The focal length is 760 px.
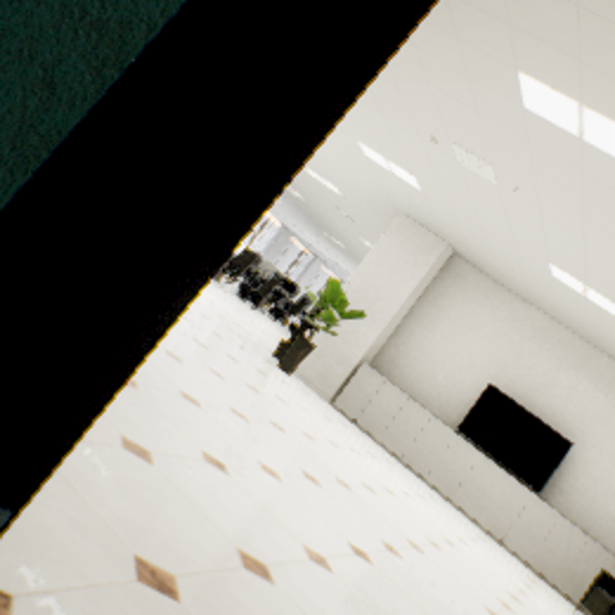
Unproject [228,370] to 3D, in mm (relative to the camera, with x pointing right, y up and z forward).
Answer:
(-697, -573, 7532)

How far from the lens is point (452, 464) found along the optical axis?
1049 centimetres

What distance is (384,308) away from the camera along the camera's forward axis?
11561mm

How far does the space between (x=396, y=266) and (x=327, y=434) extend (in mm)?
4115

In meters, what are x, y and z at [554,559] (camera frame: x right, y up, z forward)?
(3.24, -3.23, 9.72)

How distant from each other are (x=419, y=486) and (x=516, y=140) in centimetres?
538

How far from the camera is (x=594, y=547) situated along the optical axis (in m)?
9.58

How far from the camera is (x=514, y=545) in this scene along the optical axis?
994 cm

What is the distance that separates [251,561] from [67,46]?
2570 millimetres

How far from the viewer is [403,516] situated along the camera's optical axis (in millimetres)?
6761

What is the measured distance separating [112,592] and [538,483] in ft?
29.4

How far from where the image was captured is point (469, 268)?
1166cm

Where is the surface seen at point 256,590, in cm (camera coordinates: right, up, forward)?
(-16, -104, 298)

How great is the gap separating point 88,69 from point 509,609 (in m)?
6.21

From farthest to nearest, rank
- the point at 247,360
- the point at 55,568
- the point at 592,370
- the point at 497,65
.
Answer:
1. the point at 592,370
2. the point at 247,360
3. the point at 497,65
4. the point at 55,568

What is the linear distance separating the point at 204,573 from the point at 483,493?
8098 millimetres

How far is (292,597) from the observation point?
316 centimetres

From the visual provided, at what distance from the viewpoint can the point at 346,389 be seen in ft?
37.1

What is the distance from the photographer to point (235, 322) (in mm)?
12892

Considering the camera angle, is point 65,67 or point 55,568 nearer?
point 65,67

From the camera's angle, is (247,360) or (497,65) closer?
(497,65)

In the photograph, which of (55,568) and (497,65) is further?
(497,65)

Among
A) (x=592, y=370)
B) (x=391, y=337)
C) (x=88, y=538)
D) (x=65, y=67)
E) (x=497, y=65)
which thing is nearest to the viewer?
(x=65, y=67)
